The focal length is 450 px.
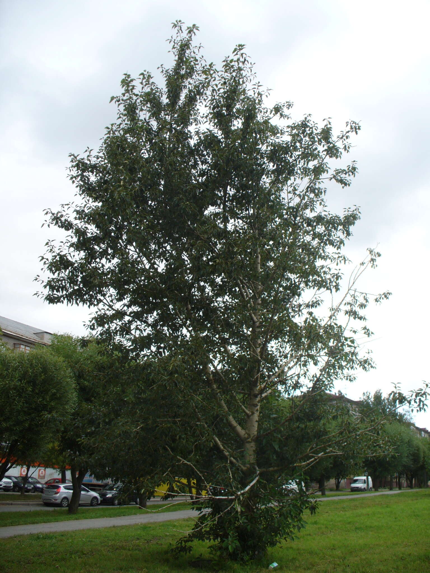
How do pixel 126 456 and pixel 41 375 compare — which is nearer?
pixel 126 456

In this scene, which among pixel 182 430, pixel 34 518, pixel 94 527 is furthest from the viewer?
pixel 34 518

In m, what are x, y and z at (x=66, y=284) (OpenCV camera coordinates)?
(-3.06, -0.05, 9.29)

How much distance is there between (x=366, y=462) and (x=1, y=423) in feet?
108

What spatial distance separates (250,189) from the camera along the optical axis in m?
9.86

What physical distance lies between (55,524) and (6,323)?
97.5ft

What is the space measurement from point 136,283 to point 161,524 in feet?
38.9

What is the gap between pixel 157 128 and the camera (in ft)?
32.7

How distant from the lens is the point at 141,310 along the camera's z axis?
354 inches

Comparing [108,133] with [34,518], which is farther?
[34,518]

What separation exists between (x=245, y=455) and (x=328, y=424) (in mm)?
1995

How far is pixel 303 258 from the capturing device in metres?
9.64

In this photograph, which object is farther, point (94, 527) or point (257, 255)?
point (94, 527)

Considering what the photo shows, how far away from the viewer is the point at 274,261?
9.55m

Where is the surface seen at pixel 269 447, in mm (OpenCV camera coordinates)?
(1077, 3166, 8883)

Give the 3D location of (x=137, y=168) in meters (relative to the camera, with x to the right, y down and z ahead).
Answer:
(-1.59, -2.42, 9.25)

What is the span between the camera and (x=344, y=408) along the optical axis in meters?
9.34

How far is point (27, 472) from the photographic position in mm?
32562

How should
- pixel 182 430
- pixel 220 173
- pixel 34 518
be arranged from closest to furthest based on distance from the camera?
pixel 182 430, pixel 220 173, pixel 34 518

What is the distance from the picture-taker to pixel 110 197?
28.7ft

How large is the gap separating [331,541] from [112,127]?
11641mm

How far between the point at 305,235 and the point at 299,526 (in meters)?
5.97

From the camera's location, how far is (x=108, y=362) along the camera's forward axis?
8930 mm
